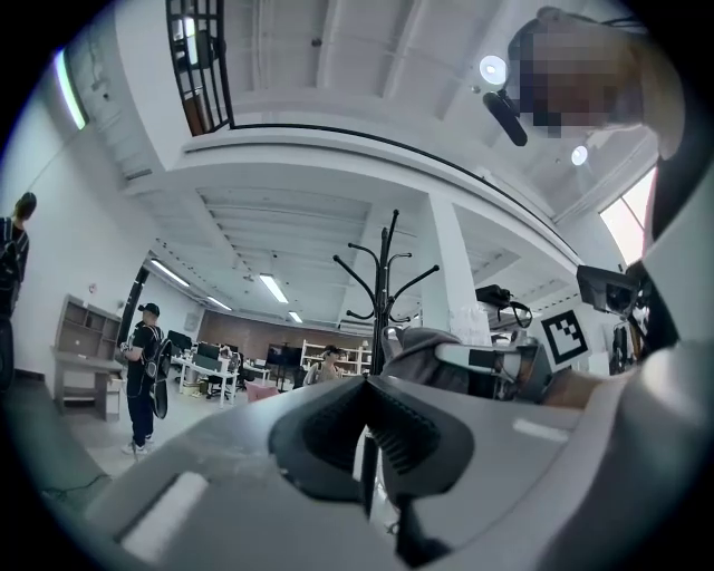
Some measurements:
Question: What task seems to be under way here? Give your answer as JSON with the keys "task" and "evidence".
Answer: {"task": "unclear, possibly getting ready to use or testing a hand-held gripper", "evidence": "a person is close to the camera, the gripper's dark jaws hold nothing that can be clearly seen, and others in the room wear gear on their backs"}

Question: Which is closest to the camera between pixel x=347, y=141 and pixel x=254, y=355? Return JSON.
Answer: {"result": "pixel x=347, y=141"}

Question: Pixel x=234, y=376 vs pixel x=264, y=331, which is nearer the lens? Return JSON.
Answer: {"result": "pixel x=234, y=376"}

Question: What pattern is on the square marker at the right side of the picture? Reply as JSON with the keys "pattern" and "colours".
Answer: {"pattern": "blocky squares inside a thick border, like a fiducial marker", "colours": ["black", "white"]}

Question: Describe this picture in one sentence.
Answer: A fisheye view from a gripper shows a large white room with an upper level, desks in the background, a black coat stand in the middle, and several people, one of them close to the camera with a blurred-out face.

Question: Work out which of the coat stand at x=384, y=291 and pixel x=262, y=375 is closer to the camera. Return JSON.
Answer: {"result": "coat stand at x=384, y=291"}

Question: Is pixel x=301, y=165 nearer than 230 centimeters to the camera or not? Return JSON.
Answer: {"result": true}

